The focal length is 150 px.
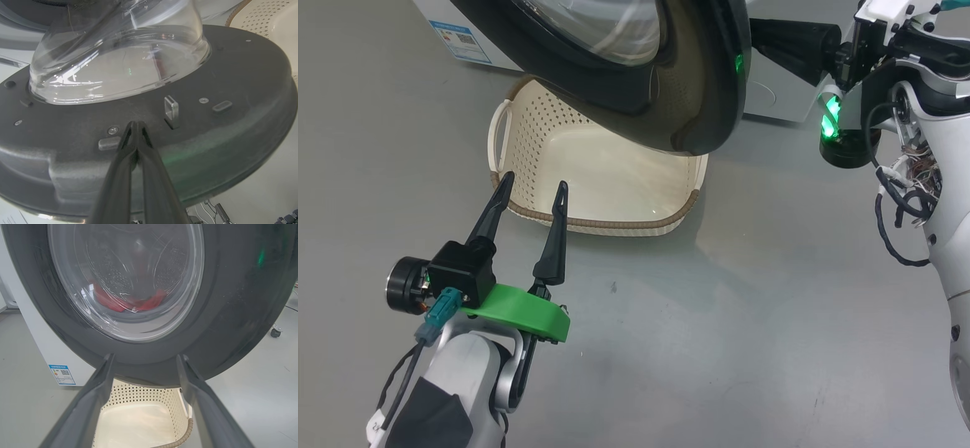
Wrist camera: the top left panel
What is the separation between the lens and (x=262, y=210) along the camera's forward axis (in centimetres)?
56.6

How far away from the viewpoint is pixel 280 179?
50.6 cm

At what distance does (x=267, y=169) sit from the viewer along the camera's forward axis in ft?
1.80

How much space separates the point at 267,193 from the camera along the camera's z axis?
0.55 m

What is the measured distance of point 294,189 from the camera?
461 mm
